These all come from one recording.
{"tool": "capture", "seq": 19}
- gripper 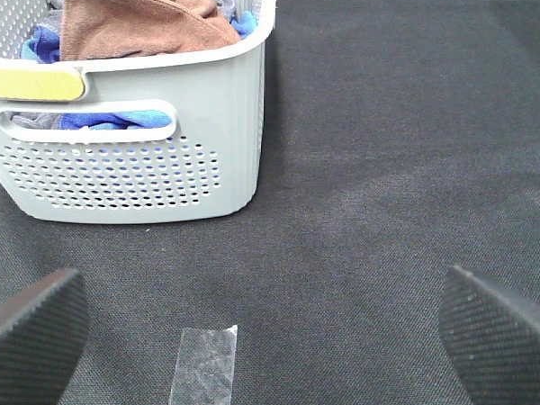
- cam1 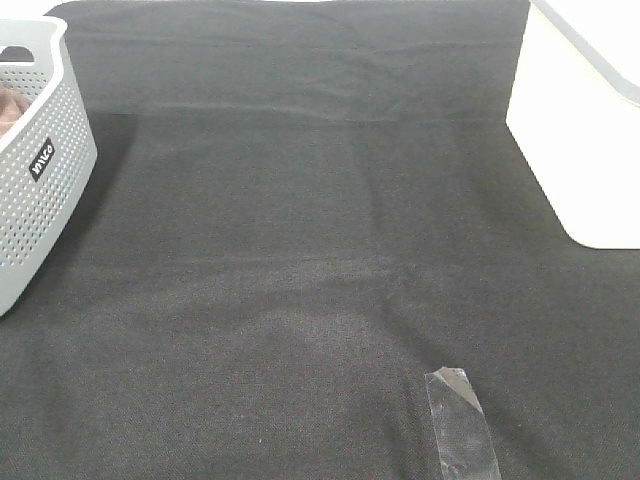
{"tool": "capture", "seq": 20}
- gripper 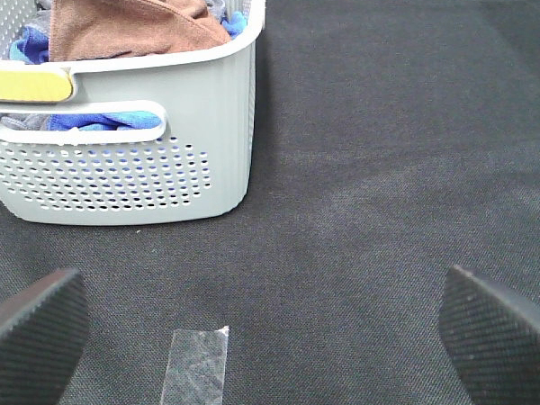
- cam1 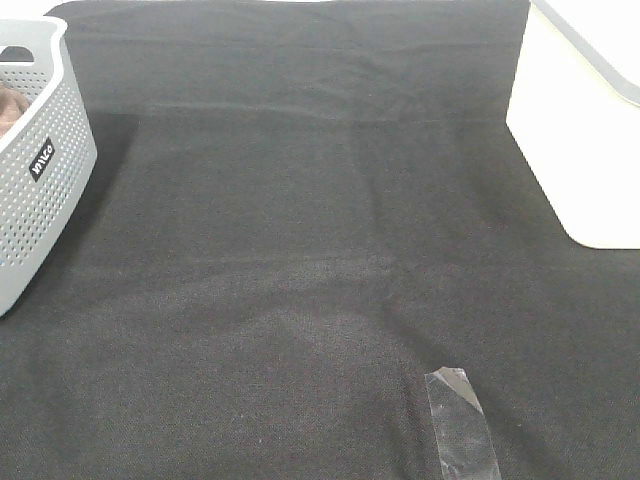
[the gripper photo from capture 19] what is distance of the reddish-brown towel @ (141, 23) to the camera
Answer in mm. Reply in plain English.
The reddish-brown towel @ (141, 23) sits 462 mm from the camera.

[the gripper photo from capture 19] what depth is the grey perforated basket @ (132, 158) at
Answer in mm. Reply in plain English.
The grey perforated basket @ (132, 158) has a depth from the camera of 338 mm.

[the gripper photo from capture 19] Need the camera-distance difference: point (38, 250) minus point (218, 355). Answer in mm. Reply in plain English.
Along the optical axis, point (38, 250) is offset behind point (218, 355) by 54 mm.

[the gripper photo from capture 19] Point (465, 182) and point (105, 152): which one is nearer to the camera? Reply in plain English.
Comparing point (465, 182) with point (105, 152), the nearer to the camera is point (105, 152).

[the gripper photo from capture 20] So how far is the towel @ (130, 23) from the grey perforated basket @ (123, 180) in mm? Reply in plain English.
The distance separating the towel @ (130, 23) and the grey perforated basket @ (123, 180) is roughly 202 mm.

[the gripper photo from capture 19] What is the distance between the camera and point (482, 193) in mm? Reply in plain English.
The distance between the lens and point (482, 193) is 446 mm.

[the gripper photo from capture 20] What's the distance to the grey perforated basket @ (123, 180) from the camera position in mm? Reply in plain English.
Measured from the camera, the grey perforated basket @ (123, 180) is 354 mm away.

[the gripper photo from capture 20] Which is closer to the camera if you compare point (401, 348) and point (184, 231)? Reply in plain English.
Of point (401, 348) and point (184, 231), the shallower in depth is point (401, 348).

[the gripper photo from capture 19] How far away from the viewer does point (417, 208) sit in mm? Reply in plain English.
From where the picture was taken, point (417, 208) is about 434 mm away.

